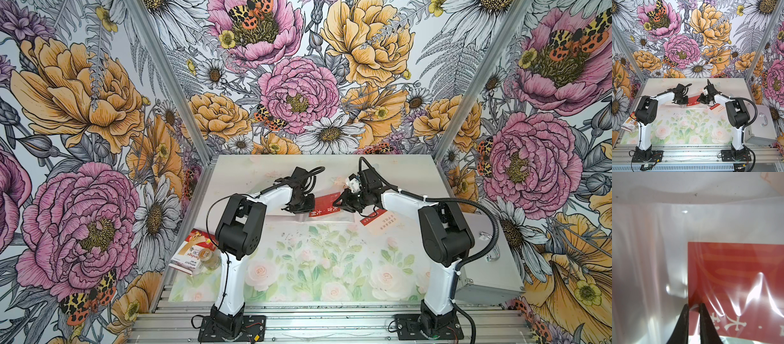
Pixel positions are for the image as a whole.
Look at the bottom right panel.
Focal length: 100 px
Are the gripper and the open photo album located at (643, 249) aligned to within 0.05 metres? No
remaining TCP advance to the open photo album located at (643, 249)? About 0.7 centimetres
